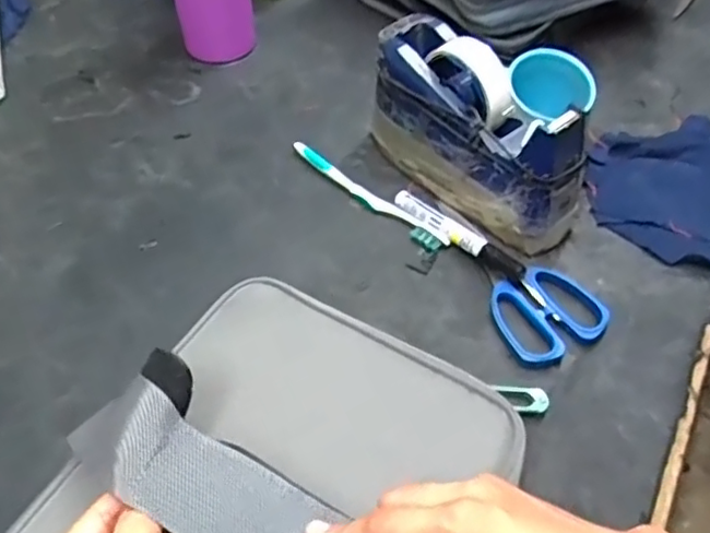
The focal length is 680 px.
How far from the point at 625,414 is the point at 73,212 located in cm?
48.2

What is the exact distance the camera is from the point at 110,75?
0.719m

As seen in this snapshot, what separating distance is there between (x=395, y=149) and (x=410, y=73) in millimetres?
79

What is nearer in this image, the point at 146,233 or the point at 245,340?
the point at 245,340

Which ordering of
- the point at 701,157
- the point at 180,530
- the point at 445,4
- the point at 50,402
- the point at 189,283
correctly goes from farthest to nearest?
the point at 445,4, the point at 701,157, the point at 189,283, the point at 50,402, the point at 180,530

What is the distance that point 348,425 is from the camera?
39.9 centimetres

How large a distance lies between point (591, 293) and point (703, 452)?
39.43 inches

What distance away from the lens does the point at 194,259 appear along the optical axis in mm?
568

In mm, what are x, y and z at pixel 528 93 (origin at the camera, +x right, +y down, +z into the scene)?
(155, -155, 608)

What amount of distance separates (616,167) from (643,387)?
0.728 ft

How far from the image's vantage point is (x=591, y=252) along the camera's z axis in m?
0.572

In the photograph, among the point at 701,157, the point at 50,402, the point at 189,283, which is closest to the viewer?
the point at 50,402

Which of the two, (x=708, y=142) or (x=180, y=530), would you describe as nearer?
(x=180, y=530)

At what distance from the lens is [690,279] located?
0.552m

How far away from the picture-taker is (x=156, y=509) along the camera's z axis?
314 mm

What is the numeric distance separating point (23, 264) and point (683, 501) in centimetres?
121.0

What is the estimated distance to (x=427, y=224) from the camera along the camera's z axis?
576mm

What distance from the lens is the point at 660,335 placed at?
51.7 cm

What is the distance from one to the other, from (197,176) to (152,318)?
158mm

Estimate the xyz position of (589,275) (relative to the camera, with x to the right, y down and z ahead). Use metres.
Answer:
(0.193, 0.008, 0.559)

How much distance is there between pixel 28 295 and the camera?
0.546 metres

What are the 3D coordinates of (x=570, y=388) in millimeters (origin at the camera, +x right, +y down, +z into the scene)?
(156, 88, 491)

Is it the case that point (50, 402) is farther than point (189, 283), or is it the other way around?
point (189, 283)
